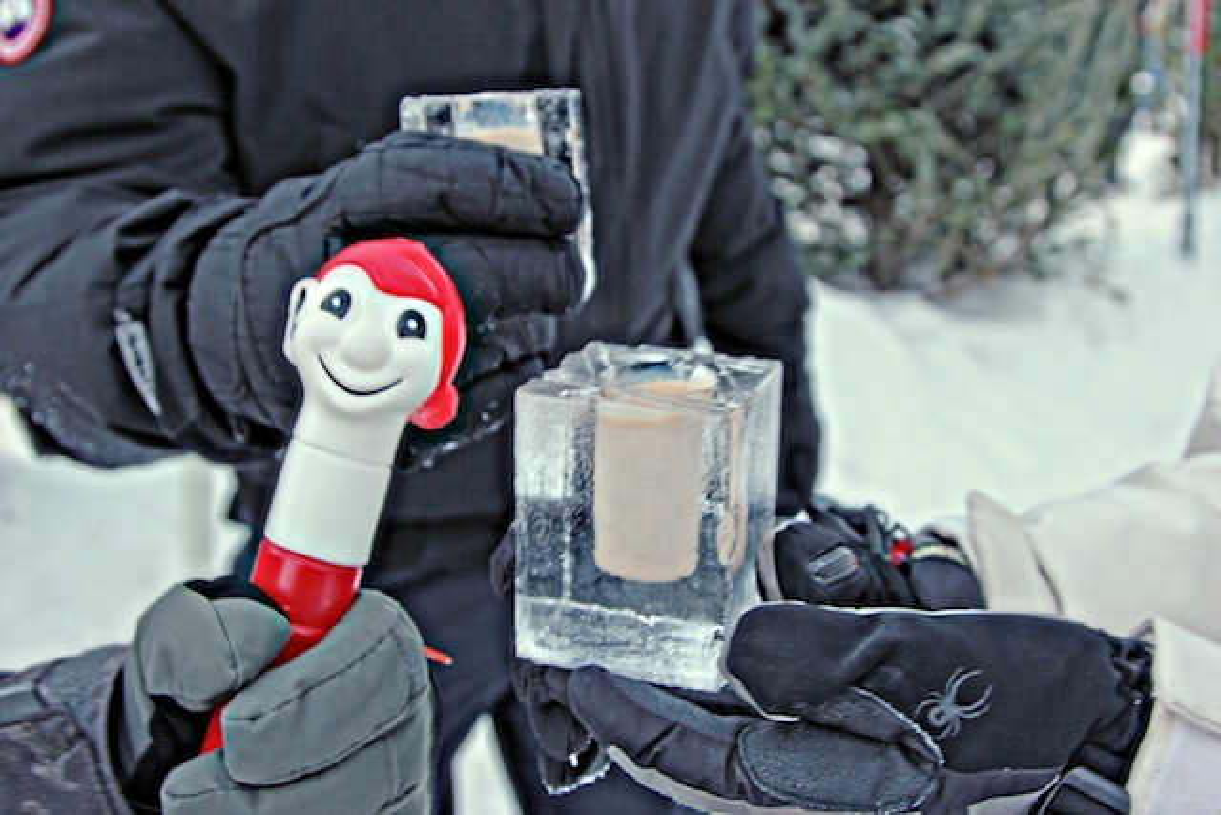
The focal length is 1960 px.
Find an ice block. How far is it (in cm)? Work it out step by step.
Pixel: (641, 506)
Endpoints: (607, 667), (676, 350)
Size in the image = sqrt((676 - 607)**2 + (667 - 350)**2) = 324 px
Real size ~ 10.0 cm
Distance = focal length * real size / size in the image = 1960 * 10.0 / 324 = 60.5 cm
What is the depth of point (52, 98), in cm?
72.1
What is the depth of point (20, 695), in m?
0.588
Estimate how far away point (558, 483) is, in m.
0.608
